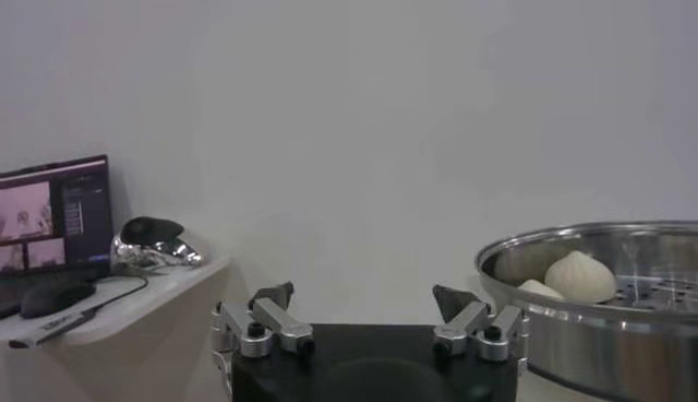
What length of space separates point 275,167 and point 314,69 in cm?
21.0

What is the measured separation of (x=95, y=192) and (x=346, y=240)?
0.561 meters

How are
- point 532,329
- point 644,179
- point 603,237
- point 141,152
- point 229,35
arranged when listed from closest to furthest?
point 532,329, point 603,237, point 644,179, point 229,35, point 141,152

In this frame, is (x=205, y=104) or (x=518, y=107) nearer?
(x=518, y=107)

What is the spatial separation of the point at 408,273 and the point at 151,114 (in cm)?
64.4

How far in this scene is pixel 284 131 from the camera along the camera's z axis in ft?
2.381

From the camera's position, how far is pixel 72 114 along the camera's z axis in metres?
0.805

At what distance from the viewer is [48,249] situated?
79.5 cm

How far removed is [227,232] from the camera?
77.3 cm

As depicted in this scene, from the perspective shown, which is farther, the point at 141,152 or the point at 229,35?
the point at 141,152

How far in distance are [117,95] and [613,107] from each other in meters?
0.989

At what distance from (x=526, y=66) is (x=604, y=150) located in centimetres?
20.5

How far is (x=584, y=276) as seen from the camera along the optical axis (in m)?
0.422

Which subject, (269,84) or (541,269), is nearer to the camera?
(541,269)

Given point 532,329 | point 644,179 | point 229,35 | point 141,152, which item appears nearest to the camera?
point 532,329

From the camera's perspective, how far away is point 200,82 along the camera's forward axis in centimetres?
74.5

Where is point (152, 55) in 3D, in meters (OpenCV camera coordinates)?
(-0.423, -0.312, 0.755)

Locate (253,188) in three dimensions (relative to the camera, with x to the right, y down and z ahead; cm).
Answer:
(-20.4, -3.0, 75.1)

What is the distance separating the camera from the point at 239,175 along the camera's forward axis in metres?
0.753

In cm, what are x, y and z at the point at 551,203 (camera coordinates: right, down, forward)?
(37.1, 0.2, 65.9)

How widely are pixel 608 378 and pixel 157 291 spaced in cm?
59.2

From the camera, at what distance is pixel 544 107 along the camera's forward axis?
64.1cm

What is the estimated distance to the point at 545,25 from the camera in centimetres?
62.3
